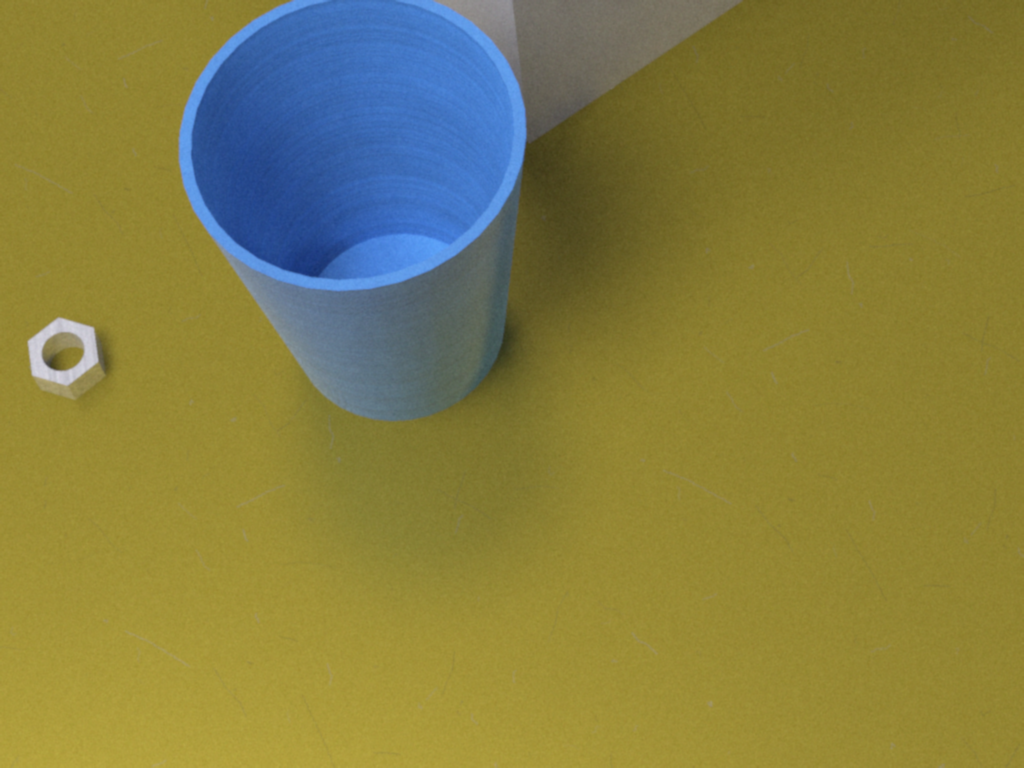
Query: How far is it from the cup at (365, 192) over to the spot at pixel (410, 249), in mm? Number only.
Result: 26
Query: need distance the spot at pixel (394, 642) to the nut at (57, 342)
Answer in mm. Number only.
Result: 136
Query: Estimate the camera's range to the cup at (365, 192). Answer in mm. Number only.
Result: 703
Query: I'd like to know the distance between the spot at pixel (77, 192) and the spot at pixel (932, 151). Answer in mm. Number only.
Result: 256
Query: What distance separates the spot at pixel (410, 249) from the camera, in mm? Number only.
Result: 720
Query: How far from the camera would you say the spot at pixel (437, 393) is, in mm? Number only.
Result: 686
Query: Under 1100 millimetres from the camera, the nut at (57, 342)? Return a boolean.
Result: true
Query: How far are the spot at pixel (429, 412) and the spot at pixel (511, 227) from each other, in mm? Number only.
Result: 85
